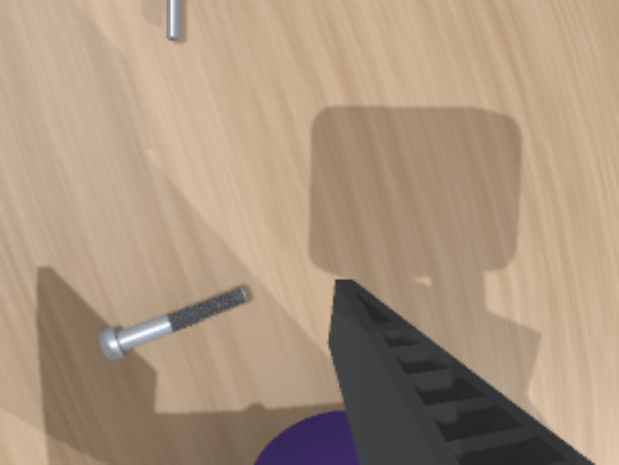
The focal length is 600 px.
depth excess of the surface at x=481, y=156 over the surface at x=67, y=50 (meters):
0.035
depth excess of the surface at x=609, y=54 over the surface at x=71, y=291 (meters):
0.030
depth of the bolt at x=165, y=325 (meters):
0.162
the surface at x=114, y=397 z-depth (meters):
0.170
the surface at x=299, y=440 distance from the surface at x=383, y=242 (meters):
0.064
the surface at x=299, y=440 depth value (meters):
0.172
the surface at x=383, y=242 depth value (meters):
0.181
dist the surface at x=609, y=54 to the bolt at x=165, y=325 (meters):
0.175
